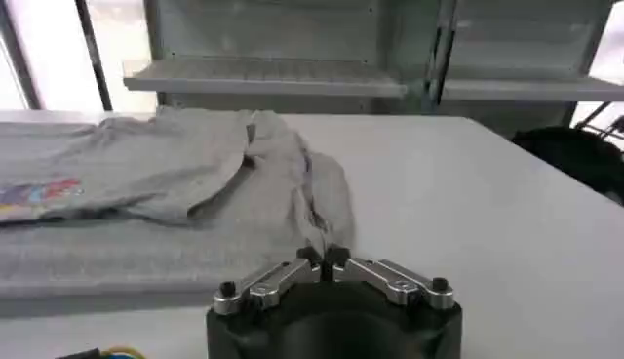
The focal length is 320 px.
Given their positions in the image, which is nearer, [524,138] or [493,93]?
[493,93]

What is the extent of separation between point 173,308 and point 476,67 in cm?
159.9

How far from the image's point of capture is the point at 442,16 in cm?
89.0

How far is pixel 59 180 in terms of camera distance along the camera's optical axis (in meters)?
0.309

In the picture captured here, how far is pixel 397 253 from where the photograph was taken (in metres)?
0.250

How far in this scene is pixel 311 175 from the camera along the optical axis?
34.8 centimetres

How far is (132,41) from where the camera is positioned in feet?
4.734

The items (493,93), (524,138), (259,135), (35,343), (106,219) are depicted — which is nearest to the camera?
(35,343)

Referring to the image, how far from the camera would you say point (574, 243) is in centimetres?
27.3

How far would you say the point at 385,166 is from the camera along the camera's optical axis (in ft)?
1.269

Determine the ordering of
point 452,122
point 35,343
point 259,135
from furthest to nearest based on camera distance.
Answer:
point 452,122 → point 259,135 → point 35,343

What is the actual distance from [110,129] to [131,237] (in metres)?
0.240

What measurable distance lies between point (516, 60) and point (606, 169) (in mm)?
640

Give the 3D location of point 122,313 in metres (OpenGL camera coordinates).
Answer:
(-0.117, -0.077, -0.193)

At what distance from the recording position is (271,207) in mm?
289

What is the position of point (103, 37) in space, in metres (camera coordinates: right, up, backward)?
(-0.951, 0.663, -1.432)

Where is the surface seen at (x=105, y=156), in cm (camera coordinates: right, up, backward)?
(-23.7, 3.3, -36.1)

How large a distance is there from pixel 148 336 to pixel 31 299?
85 millimetres

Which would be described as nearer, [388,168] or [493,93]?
[388,168]

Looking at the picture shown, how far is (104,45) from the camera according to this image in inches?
56.97

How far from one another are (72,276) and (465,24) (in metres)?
1.579

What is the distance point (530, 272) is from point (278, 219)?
7.76 inches

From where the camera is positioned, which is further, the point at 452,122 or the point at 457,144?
the point at 452,122
